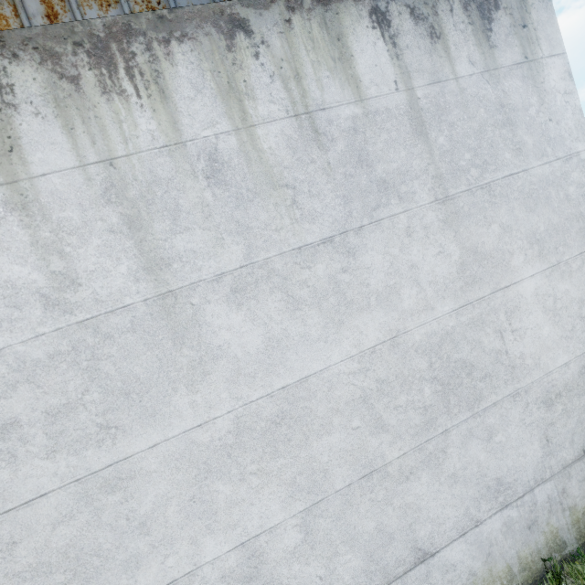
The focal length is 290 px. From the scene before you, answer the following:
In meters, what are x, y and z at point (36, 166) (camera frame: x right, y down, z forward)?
(-2.35, -1.15, 2.68)

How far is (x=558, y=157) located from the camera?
161 inches

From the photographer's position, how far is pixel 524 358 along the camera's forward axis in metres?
3.90

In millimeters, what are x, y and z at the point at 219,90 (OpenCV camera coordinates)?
(-761, -2120, 3062)

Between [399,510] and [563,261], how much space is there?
3.97 m

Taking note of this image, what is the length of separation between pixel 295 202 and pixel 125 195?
170 cm

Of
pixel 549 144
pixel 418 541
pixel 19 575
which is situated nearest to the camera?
pixel 19 575

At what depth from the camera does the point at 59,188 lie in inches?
107

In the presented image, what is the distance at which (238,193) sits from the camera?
309 cm

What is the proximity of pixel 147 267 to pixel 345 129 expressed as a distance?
2.66 m

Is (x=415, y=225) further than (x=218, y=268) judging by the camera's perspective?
Yes

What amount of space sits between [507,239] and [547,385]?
2.07 metres

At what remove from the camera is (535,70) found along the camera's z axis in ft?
13.2

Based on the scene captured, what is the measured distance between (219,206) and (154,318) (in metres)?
1.32

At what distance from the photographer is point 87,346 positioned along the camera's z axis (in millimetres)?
2750

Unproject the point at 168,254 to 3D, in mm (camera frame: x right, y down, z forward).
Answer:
(-1238, -379, 2924)

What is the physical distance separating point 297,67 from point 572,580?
7.32 m

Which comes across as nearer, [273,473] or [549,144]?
[273,473]

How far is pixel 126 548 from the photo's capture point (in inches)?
110

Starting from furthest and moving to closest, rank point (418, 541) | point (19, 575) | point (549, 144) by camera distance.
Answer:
point (549, 144), point (418, 541), point (19, 575)

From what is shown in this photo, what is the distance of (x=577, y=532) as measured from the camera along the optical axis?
4062mm

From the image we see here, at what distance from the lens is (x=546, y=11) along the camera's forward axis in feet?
13.4

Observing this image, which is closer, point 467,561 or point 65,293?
point 65,293
